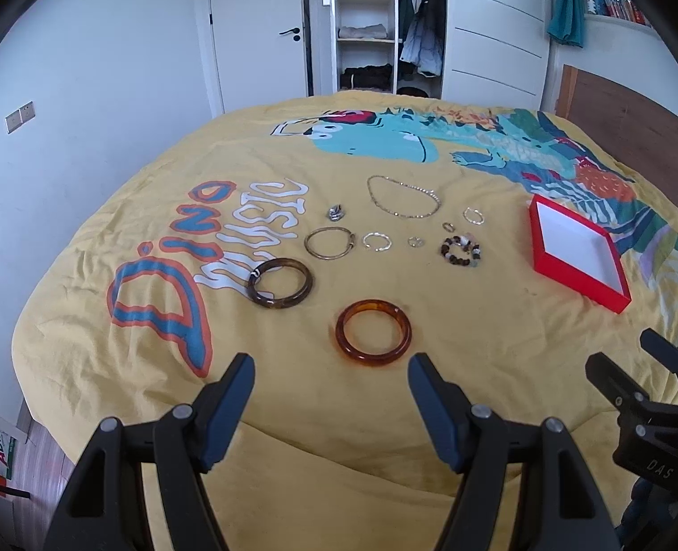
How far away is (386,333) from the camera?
0.896 feet

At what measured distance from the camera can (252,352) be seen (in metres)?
0.253

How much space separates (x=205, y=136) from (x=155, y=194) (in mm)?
425

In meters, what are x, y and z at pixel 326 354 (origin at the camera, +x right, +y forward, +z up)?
(-0.012, 0.255, -0.076)

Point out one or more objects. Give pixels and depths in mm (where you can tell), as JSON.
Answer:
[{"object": "empty red box", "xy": [578, 260]}, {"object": "beaded bracelet", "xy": [461, 250]}, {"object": "yellow bedspread", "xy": [317, 435], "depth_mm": 203}, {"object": "thin gold bangle", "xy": [328, 242]}, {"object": "white door", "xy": [264, 42]}, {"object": "dark brown bangle", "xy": [280, 284]}]

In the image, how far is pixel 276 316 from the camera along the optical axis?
0.285 meters

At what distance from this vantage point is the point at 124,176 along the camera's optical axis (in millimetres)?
1194

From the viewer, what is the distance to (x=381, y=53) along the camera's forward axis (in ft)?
4.763

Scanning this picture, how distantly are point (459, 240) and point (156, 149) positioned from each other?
1.960m

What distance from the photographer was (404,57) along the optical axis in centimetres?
124.7

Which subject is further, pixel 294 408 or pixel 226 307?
pixel 226 307

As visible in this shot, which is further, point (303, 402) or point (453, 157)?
point (453, 157)

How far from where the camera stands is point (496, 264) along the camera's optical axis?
13.75 inches

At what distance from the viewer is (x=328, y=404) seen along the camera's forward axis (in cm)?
22.1

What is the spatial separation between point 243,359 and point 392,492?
17.1 centimetres

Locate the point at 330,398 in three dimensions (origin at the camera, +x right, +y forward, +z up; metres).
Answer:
(-0.007, 0.225, -0.108)

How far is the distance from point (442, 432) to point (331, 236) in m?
0.335
